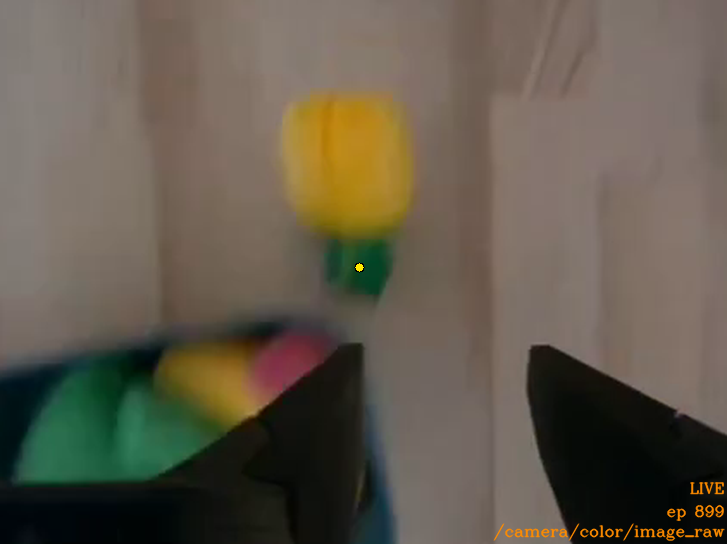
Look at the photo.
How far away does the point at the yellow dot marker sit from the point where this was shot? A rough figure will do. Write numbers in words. Two hundred thirteen millimetres
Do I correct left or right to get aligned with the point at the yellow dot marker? Left
